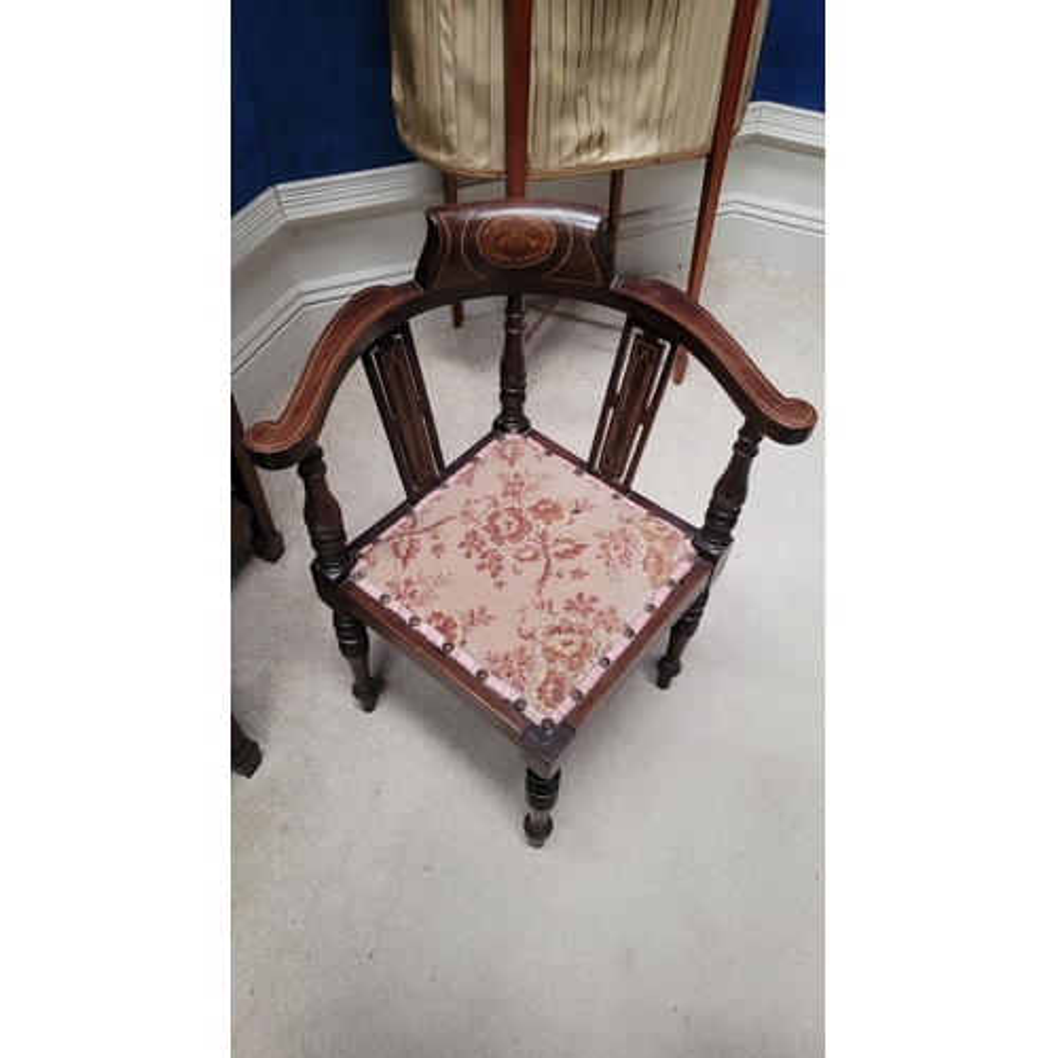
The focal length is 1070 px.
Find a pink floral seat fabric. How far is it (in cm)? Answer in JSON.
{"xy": [527, 574], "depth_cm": 139.4}
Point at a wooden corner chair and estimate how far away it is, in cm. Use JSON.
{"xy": [519, 504], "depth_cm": 145.6}
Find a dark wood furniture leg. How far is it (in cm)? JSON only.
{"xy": [714, 542], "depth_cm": 141.4}
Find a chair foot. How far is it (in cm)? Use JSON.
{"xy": [540, 807], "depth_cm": 142.8}
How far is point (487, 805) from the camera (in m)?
1.594
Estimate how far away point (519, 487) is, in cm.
147.5
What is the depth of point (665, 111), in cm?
174.0
